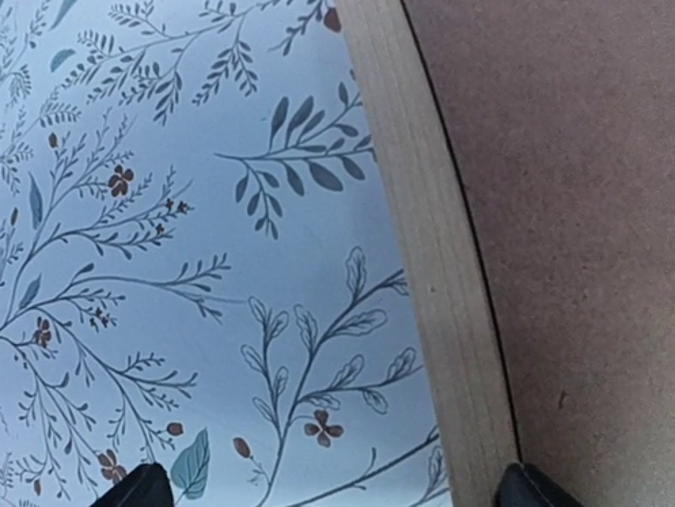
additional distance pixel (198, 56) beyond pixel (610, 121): 6 centimeters.
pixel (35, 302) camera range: 20 centimeters.
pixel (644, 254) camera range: 10 centimeters.
